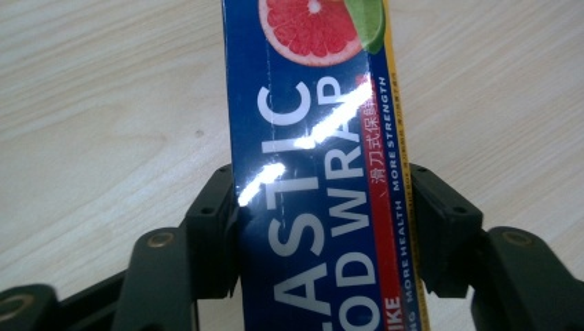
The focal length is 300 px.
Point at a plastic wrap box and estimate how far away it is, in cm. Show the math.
Pixel: (317, 207)
Edges: (232, 172), (404, 159)
Size in pixels = √((404 - 232)² + (172 - 159)²) = 172 px
Actual size ≈ 4.1 cm
Depth = focal length · actual size / size in pixels = 300 · 4.1 / 172 = 7.2 cm
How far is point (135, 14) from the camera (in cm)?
13.2
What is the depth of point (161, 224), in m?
0.12
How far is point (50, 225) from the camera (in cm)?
12.0
